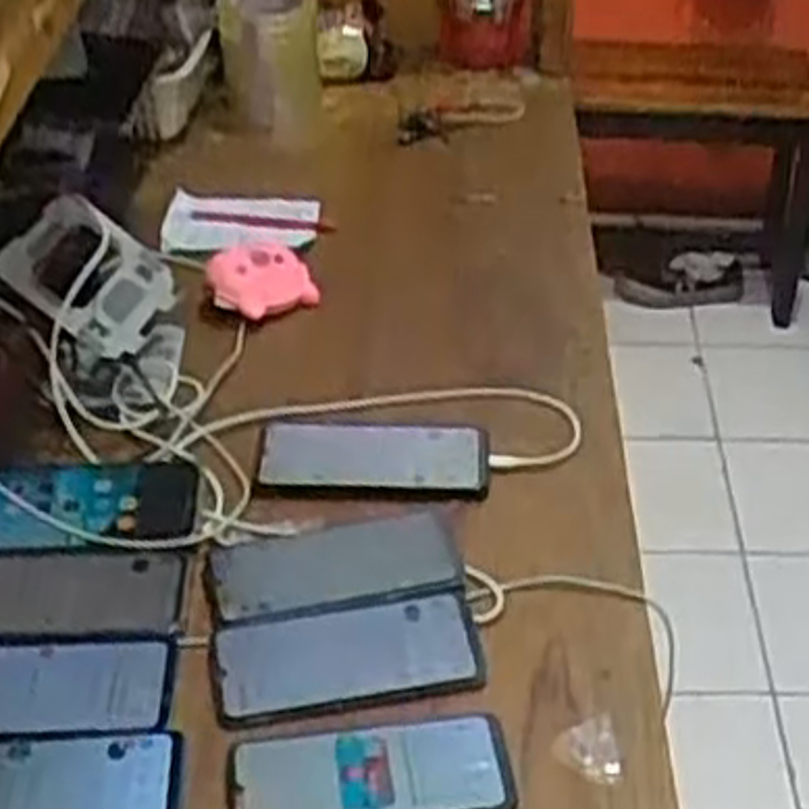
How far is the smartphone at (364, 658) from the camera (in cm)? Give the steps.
Edges: (213, 680), (479, 636)
True size parallel to the image plane ≈ 17.3 cm
Apparent size = √((479 - 213)² + (680 - 636)²) = 270 px
Focal length ≈ 1360 px
Distance from the camera = focal length · true size / apparent size = 1360 · 17.3 / 270 = 87.1 cm
